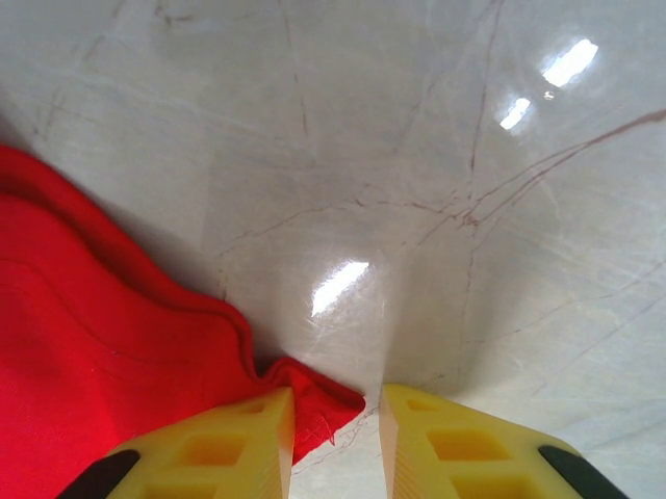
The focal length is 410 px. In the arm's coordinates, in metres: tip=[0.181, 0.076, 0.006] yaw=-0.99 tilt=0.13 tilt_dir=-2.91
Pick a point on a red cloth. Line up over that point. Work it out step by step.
Red cloth: at (114, 352)
Going straight down, the gripper lands at: (334, 404)
Gap right in the image ≈ -0.043 m
Gap up in the image ≈ 0.020 m
Image right, in the arm's axes = (cos(yaw), sin(yaw)) = (cos(-0.99), sin(-0.99)) = (0.549, -0.836)
Image up, in the arm's axes = (-sin(yaw), cos(yaw)) = (0.836, 0.549)
Move = gap right * image right + gap up * image up = -0.043 * (0.549, -0.836) + 0.020 * (0.836, 0.549) = (-0.007, 0.047) m
Goal = tip + move = (0.181, 0.076) + (-0.007, 0.047) = (0.174, 0.123) m
Length of the move = sqrt((-0.007)^2 + 0.047^2) = 0.048 m
Lined up before moving (within 0.02 m)? 0.048 >= 0.02, so no
